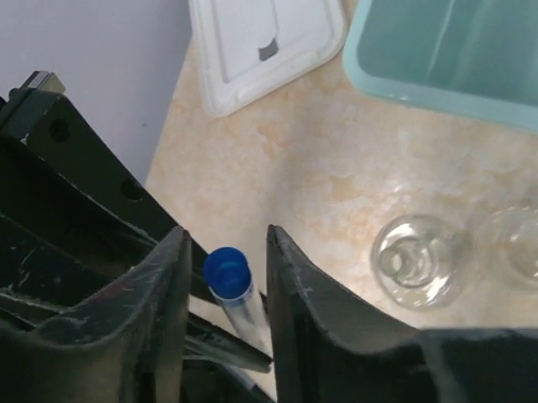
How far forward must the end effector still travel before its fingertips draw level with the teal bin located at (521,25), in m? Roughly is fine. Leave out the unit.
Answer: 0.25
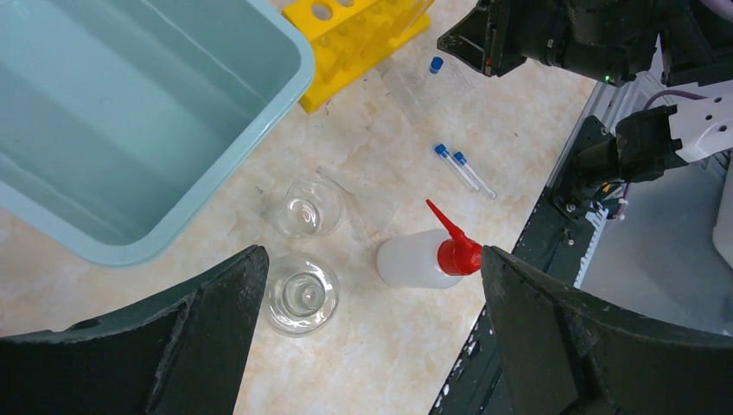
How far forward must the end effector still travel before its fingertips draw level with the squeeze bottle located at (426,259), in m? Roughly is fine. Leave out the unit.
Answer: 0.11
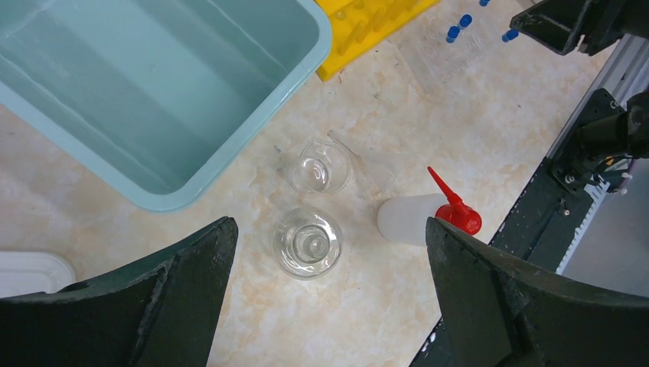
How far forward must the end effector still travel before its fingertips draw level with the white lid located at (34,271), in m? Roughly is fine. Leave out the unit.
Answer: 0.06
